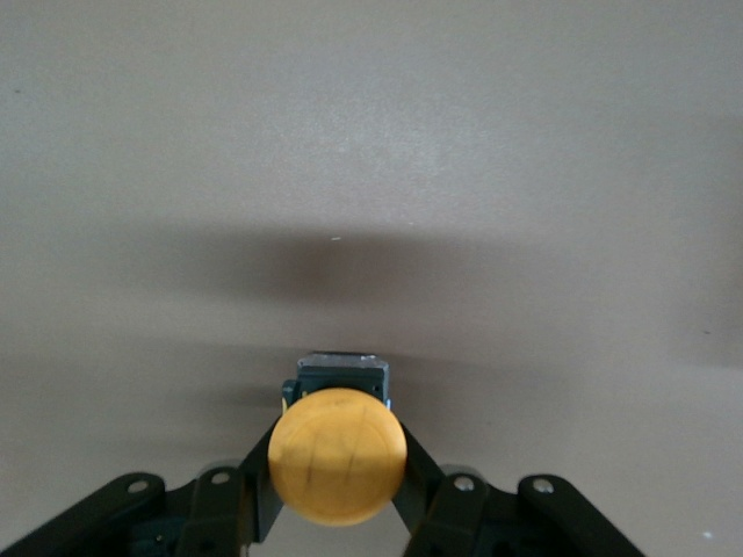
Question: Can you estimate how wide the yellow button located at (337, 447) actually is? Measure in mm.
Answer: about 38mm

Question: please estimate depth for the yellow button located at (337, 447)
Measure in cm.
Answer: about 12.2cm

